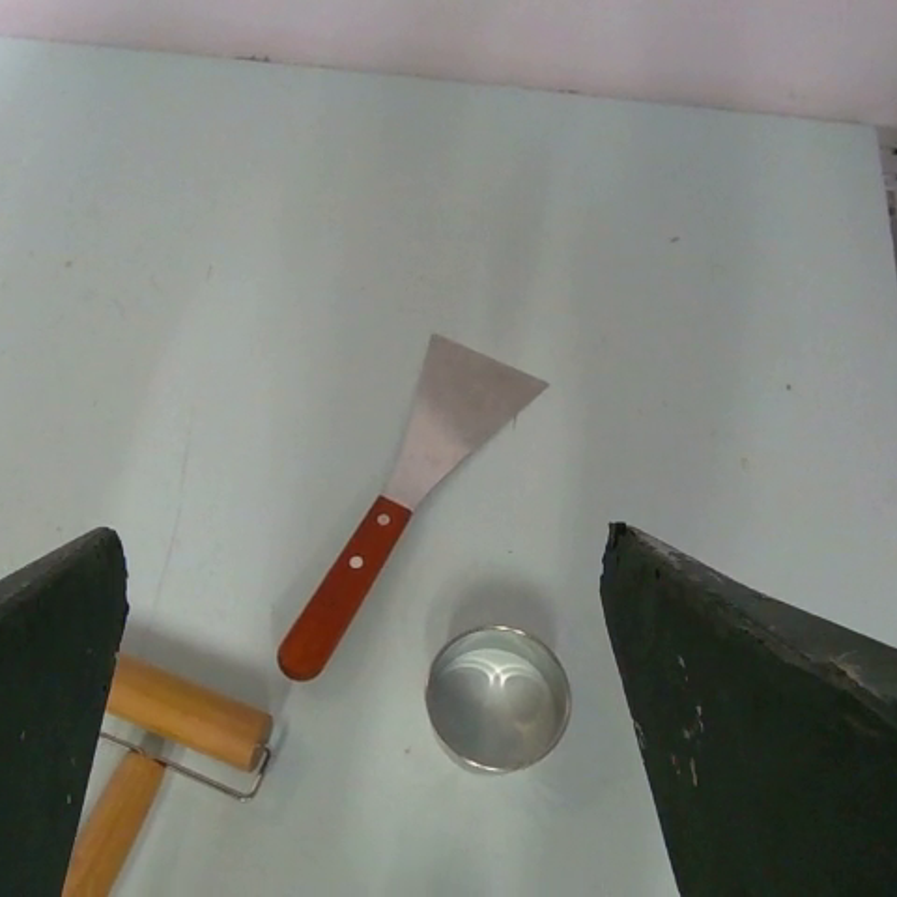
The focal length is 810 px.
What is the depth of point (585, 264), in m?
0.56
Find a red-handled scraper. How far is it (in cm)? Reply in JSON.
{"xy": [471, 393], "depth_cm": 51.2}
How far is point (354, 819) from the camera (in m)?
0.40
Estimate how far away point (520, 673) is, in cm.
42.2
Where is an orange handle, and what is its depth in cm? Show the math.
Pixel: (316, 630)
Endpoints: (289, 678), (395, 501)
Size in pixels = √((395 - 289)² + (678 - 501)²) = 206 px
Physical size ≈ 11.4 cm
Depth = focal length × physical size / size in pixels = 810 × 11.4 / 206 = 44.8 cm
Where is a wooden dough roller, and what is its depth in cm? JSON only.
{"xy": [197, 718], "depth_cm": 39.5}
